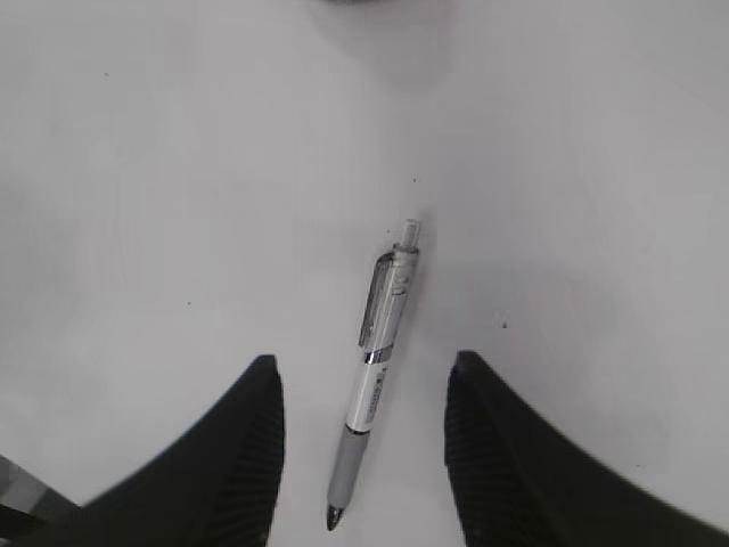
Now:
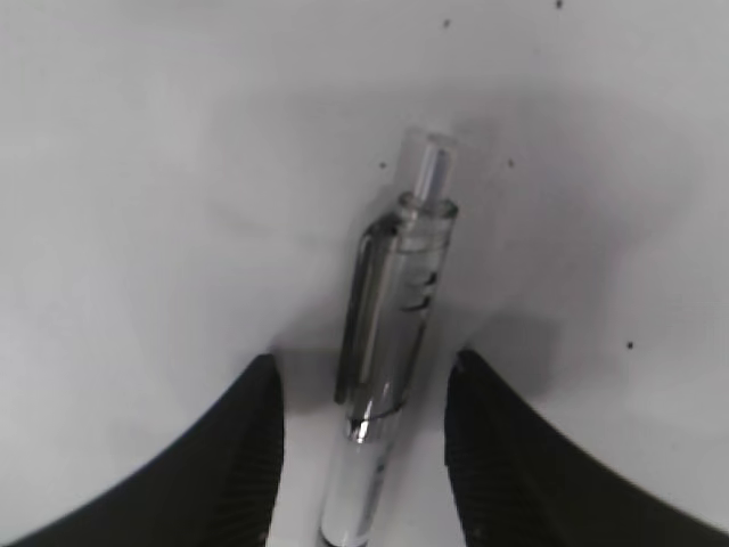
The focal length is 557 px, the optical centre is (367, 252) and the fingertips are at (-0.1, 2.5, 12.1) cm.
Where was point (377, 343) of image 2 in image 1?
[381, 310]
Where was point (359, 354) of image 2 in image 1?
[372, 317]
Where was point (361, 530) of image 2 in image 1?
[367, 419]
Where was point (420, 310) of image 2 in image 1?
[401, 295]
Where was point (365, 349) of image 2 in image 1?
[375, 315]
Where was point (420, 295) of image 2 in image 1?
[401, 287]
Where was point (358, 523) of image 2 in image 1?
[366, 414]
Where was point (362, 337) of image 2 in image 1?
[374, 309]
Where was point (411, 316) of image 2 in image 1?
[397, 297]
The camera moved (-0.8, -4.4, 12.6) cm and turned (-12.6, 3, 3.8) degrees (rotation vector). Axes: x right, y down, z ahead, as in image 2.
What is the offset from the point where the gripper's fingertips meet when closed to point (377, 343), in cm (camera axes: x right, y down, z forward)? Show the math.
In image 1: (381, 310)
Lens distortion: small
With the camera's turn undone = (381, 310) rotated by (12.6, -3, -3.8) degrees = (351, 187)
Disparity in y = 187 - 343 = -156 px
Pixels from centre = 187 - 252 = -65 px
Depth = (focal length * move down - pixels from centre * move ahead) / disparity = (557 * (-4.4) - (-65) * 12.6) / (-156) = (-2450.8 - (-819)) / (-156) = -1631.8 / (-156) = 10.5 cm
Right of the camera = (x - centre x) * depth / focal length = (377 - 367) * 10.5 / 557 = 0.2 cm
Down from the camera = (y - centre y) * depth / focal length = (343 - 252) * 10.5 / 557 = 1.7 cm
From the fingertips = (right, down, depth) - fingertips = (0.2, 1.7, 10.5) - (-0.1, 2.5, 12.1) = (0.3, -0.8, -1.6) cm
Between the fingers? maybe
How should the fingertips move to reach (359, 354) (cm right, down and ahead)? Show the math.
In image 1: (372, 317)
Lens distortion: small
With the camera's turn undone = (372, 317) rotated by (12.6, -3, -3.8) degrees = (343, 195)
Disparity in y = 195 - 354 = -159 px
Pixels from centre = 195 - 252 = -57 px
Depth = (focal length * move down - pixels from centre * move ahead) / disparity = (557 * (-4.4) - (-57) * 12.6) / (-159) = (-2450.8 - (-718.2)) / (-159) = -1732.6 / (-159) = 10.9 cm
Right of the camera = (x - centre x) * depth / focal length = (359 - 367) * 10.9 / 557 = -0.2 cm
Down from the camera = (y - centre y) * depth / focal length = (354 - 252) * 10.9 / 557 = 2.0 cm
From the fingertips = (right, down, depth) - fingertips = (-0.2, 2.0, 10.9) - (-0.1, 2.5, 12.1) = (-0.1, -0.5, -1.2) cm
Between the fingers? yes
